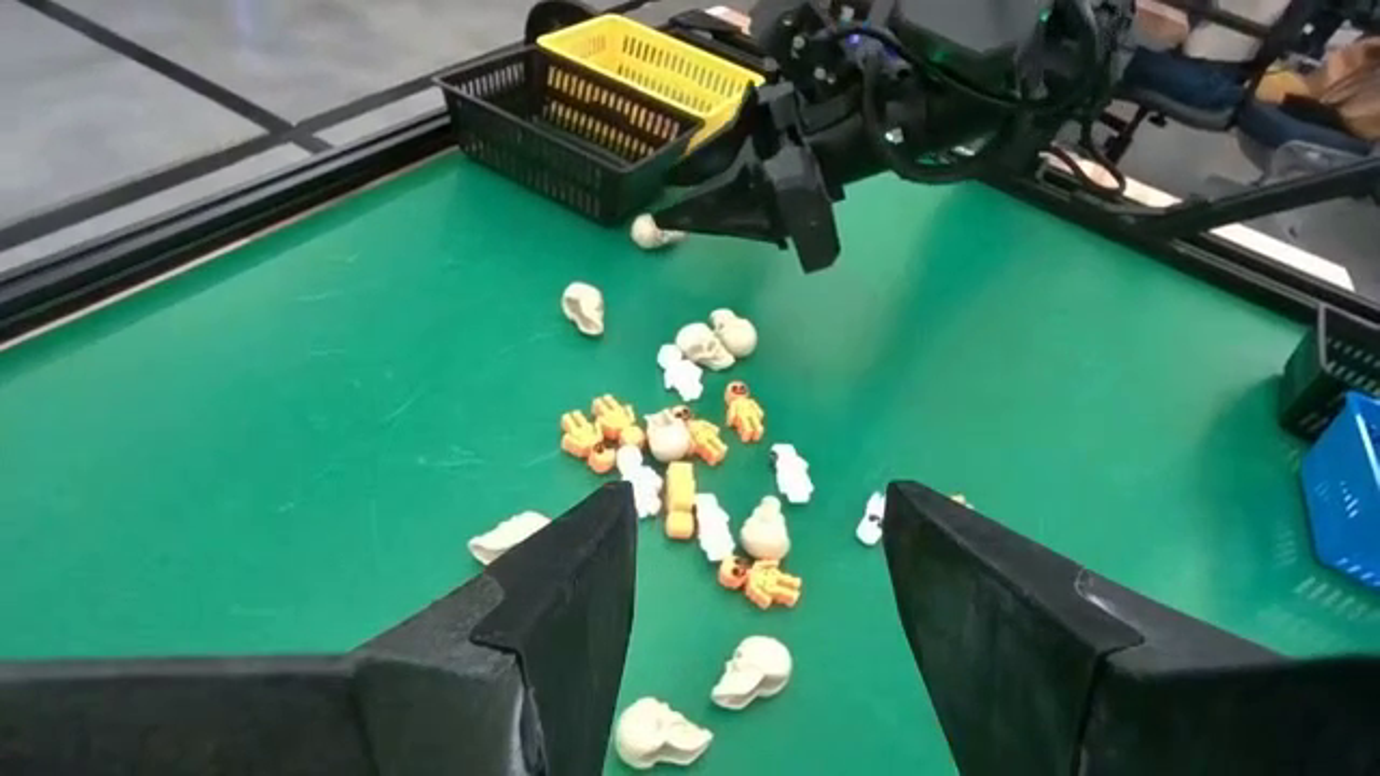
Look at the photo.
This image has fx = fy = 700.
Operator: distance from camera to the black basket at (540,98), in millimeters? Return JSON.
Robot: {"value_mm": 534}
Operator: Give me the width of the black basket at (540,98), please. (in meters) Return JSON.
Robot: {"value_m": 0.160}
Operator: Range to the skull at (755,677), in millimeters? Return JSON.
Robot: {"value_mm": 263}
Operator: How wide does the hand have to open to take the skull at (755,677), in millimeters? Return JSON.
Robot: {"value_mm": 23}
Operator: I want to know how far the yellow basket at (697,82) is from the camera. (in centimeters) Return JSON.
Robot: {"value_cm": 57.5}
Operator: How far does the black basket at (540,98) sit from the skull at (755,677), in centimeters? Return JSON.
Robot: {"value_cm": 45.3}
